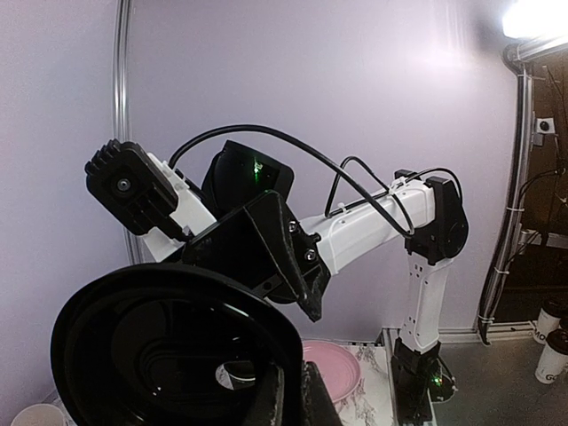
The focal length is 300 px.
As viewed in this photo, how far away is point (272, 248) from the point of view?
14.5 cm

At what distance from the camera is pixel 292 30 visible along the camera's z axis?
59.4cm

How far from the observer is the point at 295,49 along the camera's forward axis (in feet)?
1.988

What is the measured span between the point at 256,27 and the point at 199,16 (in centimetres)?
16.3

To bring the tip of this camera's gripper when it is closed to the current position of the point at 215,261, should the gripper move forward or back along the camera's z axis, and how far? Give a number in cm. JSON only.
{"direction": "forward", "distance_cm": 8.6}

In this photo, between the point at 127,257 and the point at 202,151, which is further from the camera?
the point at 127,257

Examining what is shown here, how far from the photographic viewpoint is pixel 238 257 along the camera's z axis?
184mm

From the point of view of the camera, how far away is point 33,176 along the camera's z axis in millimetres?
463

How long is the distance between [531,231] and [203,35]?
0.955 metres

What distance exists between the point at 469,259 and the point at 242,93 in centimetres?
68.9

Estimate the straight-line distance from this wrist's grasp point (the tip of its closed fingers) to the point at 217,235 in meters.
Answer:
0.102

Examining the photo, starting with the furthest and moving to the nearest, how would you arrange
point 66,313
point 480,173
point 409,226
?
1. point 480,173
2. point 409,226
3. point 66,313

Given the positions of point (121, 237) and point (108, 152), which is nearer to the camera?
point (108, 152)

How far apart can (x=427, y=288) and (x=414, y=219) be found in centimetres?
14.3

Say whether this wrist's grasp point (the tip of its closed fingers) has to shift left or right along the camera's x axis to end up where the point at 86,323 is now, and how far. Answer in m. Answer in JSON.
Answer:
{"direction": "left", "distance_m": 0.067}

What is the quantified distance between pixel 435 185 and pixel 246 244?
274 mm

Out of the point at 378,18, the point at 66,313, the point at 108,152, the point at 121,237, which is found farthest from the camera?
the point at 121,237

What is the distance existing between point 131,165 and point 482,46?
0.746m

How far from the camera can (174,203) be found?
0.171 metres

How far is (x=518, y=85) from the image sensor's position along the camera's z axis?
0.513m

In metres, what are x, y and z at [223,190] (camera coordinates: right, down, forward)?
(-0.056, -0.024, 0.250)

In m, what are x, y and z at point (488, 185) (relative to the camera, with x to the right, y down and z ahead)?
(0.476, -0.082, 0.606)

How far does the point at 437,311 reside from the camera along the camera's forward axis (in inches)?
17.56

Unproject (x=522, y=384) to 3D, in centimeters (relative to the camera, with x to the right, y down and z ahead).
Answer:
(54.1, 38.5, 47.7)

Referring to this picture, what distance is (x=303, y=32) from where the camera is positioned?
0.591 meters

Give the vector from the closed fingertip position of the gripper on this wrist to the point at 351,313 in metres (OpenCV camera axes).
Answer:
(0.163, 0.199, 0.670)
